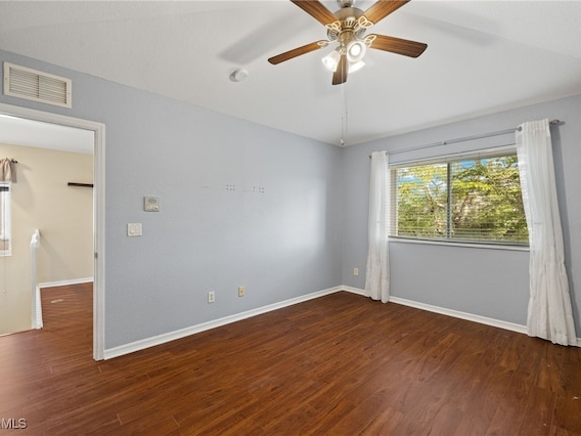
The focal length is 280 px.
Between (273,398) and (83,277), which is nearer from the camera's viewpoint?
(273,398)

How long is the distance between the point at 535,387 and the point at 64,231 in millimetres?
7010

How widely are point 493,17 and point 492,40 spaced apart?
0.27m

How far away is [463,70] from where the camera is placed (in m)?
2.39

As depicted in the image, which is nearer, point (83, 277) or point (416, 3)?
point (416, 3)

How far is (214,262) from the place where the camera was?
3.24 metres

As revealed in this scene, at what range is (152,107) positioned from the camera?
9.07 ft

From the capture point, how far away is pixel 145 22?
1.78 metres

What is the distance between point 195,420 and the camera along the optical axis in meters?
1.76

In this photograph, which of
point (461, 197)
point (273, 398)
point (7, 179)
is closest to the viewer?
point (273, 398)

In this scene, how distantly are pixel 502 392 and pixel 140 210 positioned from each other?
11.1 feet

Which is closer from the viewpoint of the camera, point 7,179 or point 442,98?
point 442,98

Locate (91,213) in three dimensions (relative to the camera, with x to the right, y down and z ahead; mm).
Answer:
(-4043, -91, 5554)

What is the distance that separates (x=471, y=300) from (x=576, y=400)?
1.55 metres

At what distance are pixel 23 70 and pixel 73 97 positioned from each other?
336 millimetres

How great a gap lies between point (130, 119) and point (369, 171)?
338 centimetres

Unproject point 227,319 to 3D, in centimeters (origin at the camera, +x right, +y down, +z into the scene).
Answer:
(-76, 123, 334)

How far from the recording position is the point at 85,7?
5.41ft

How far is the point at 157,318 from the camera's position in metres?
2.79

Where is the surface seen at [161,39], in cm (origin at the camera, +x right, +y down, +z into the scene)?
(-92, -127, 196)

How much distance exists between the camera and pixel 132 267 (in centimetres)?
265

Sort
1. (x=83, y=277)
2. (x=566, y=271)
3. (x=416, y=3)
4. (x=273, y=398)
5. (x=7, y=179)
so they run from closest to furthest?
(x=416, y=3) → (x=273, y=398) → (x=566, y=271) → (x=7, y=179) → (x=83, y=277)

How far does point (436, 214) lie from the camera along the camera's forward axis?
3910 millimetres
